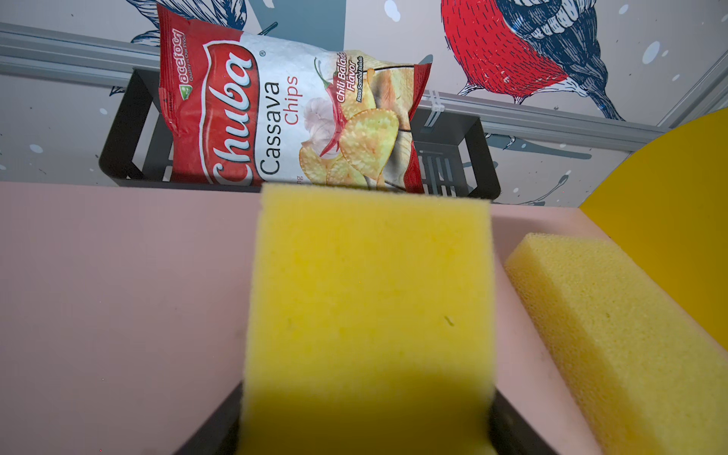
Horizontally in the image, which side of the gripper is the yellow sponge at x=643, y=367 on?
Right.

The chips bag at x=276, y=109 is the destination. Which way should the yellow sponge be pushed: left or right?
Left.

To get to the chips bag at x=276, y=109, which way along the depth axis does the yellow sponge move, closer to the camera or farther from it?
Farther.

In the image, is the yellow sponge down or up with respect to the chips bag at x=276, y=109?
Down.

